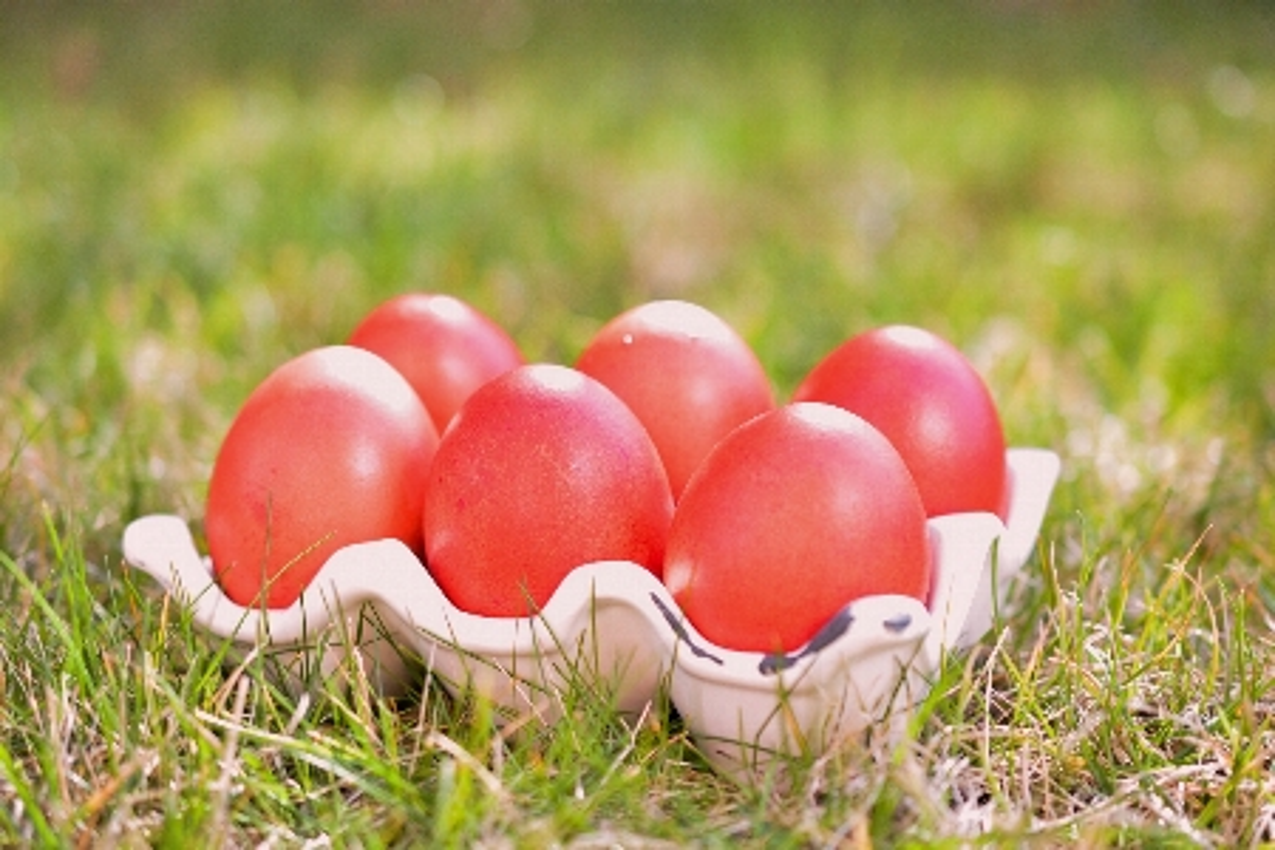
Input: What's the actual width across the red egg at (315, 471)?
Output: Around 4.2 cm
Input: how long is the egg carton at (627, 636) actually, not in the image
Output: Around 14.8 cm
Input: What is the depth value of the egg carton at (627, 636)?
Output: Around 41.8 cm
